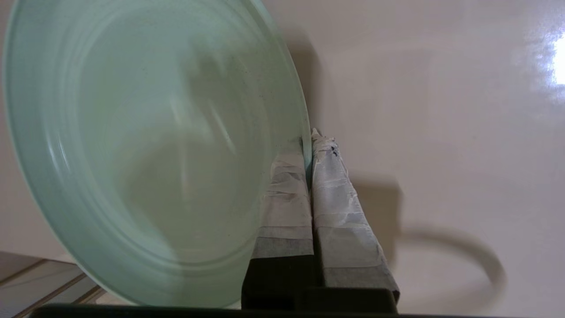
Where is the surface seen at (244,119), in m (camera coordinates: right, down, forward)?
(-0.024, -0.024, 0.174)

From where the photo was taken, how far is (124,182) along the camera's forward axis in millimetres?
205

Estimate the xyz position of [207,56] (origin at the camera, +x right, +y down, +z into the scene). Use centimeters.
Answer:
(-4.5, -6.1, 16.7)

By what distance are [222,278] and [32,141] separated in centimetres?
15.0

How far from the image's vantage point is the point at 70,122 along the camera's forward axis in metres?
0.191

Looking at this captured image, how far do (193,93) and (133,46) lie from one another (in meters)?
0.045

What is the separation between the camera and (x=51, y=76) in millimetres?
176

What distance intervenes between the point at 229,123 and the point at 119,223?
0.113 metres

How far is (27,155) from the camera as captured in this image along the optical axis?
181 mm

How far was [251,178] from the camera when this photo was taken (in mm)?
180

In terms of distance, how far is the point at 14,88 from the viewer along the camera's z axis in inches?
6.59

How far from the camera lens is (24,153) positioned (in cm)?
18.0

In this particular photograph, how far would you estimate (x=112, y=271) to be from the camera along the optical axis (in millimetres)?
195

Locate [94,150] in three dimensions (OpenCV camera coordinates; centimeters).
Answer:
(-13.3, -0.6, 20.0)

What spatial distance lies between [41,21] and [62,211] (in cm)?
11.9

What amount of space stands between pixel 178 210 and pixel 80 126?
8.7cm

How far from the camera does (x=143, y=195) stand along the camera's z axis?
207 mm

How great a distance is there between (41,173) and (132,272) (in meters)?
0.089
